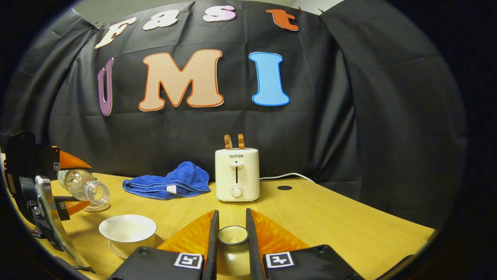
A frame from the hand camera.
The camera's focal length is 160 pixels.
Question: Teleop here, how wide is the white toaster so I can set the jaws, in cm?
Answer: 13.1

Question: Is the blue cloth nearer the camera than the white toaster, or is it the reverse?
Answer: white toaster

Question: Measure the straight-line distance from the blue cloth @ (184, 182) to the white toaster @ (236, 162). (in cm)
Answer: 23.7

